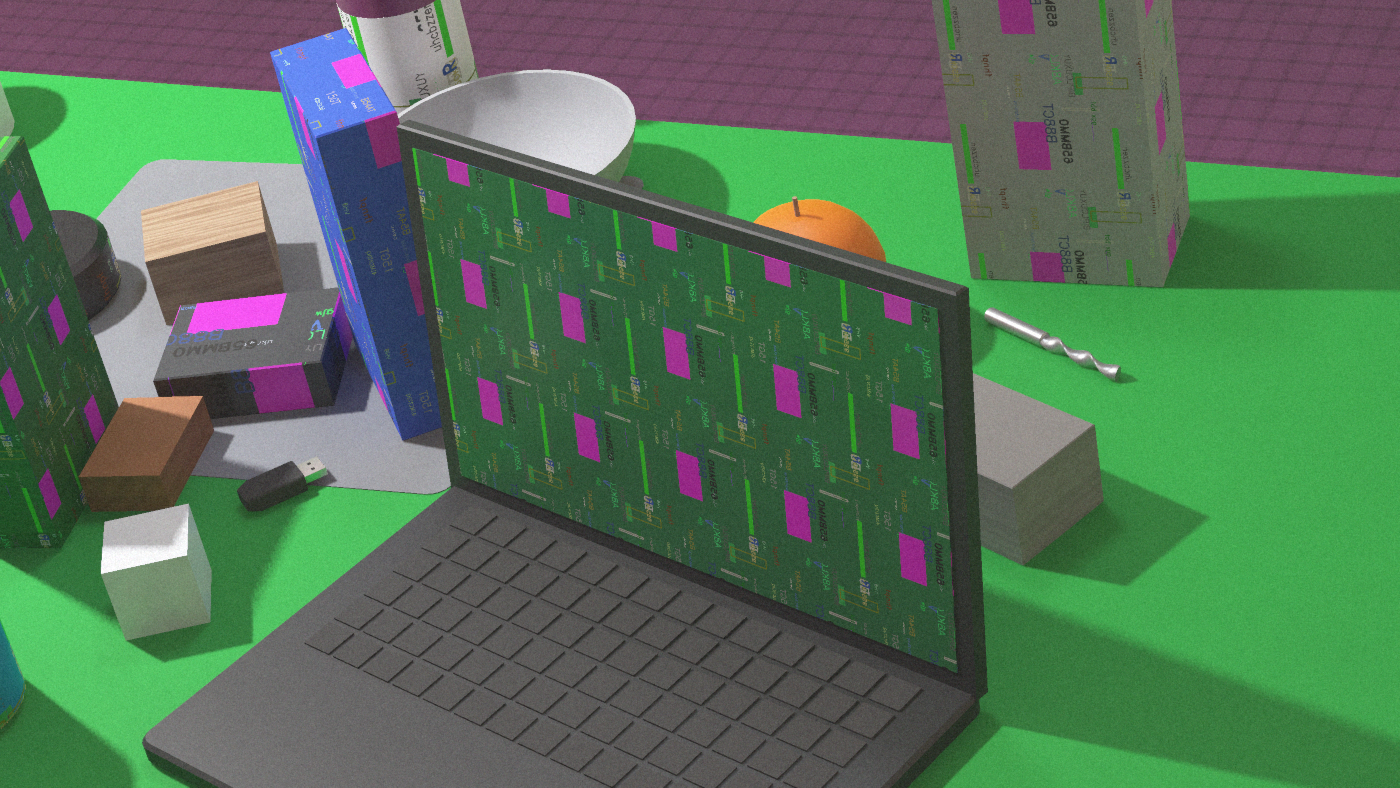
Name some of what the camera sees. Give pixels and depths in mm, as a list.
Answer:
- box (363, 216): 1367 mm

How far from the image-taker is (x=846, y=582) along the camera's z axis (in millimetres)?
1219

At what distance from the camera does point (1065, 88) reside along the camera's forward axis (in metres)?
1.384

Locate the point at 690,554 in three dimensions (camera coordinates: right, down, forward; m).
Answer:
(-0.004, 0.071, 1.282)

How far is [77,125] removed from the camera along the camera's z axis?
177.5cm

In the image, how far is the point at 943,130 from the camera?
318.7cm

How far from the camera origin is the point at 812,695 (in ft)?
3.983

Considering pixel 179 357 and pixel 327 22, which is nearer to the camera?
pixel 179 357

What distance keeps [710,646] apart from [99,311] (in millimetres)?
496

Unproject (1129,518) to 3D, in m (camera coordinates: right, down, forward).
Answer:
(0.191, 0.055, 1.293)

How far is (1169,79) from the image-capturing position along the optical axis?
55.86 inches

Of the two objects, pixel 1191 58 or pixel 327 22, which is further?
pixel 327 22

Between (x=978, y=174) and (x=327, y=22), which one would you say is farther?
(x=327, y=22)

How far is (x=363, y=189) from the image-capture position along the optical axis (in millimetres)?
1360

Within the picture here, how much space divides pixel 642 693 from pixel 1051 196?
35.3 cm

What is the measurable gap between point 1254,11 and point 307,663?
2.215m

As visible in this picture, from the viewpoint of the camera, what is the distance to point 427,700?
1.254 meters

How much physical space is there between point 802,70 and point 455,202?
82.57 inches
